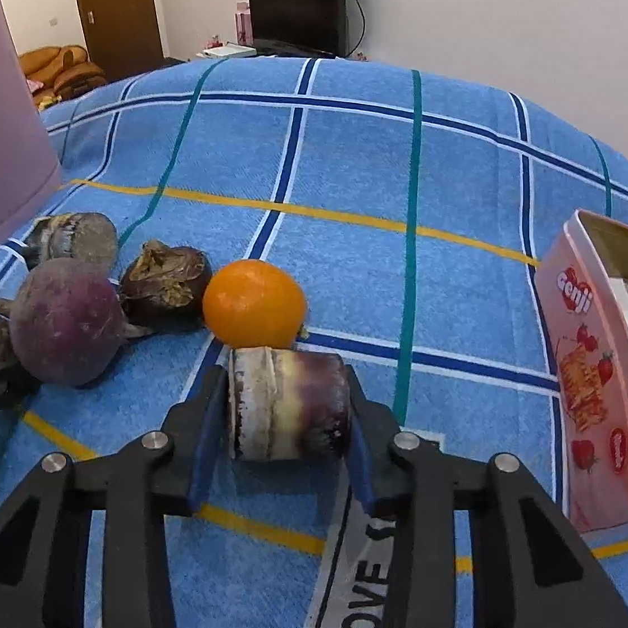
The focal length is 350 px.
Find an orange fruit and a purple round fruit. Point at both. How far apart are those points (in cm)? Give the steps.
Orange fruit: at (252, 305), depth ≈ 12.3 cm
Purple round fruit: at (68, 323), depth ≈ 10.5 cm
Offset in the image plane ≈ 6.4 cm
Depth offset = 12.3 - 10.5 = 1.8 cm
Distance = √(offset in the image plane² + depth offset²) = √(6.4² + 1.8²) = 6.6 cm
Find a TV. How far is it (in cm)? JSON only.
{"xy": [296, 9], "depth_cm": 131.3}
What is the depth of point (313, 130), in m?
0.203
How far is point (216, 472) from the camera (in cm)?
10.6
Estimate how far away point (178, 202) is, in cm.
20.4
